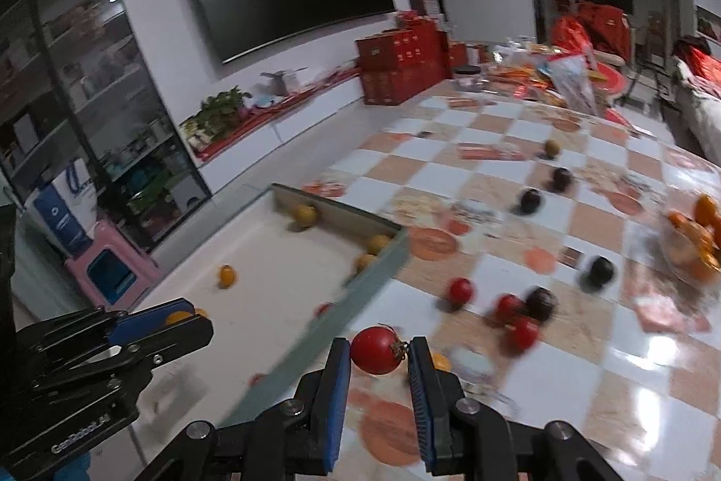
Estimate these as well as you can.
Query: Suppose the red tomato at pixel [378, 350] and the tan round fruit at pixel [378, 242] were shifted, keeping their distances from the camera, so it looked straight through both. Which would be in front, the tan round fruit at pixel [378, 242] or the red tomato at pixel [378, 350]?
Result: The red tomato
Query: If a ripple spread out evenly in all directions from the camera, which object would it pass first, the tan round fruit at pixel [378, 242] or the red tomato at pixel [378, 350]?
Result: The red tomato
